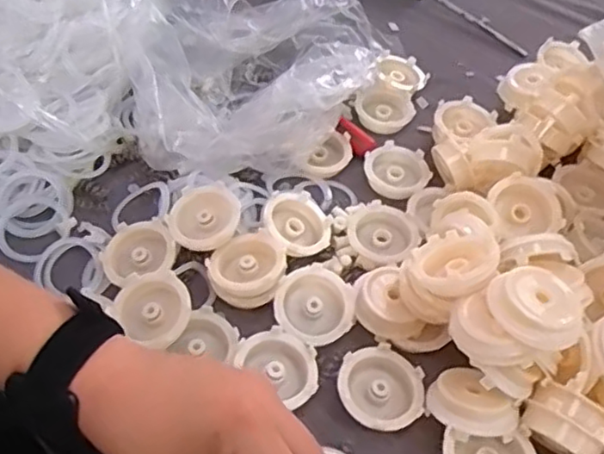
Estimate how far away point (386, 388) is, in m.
0.396
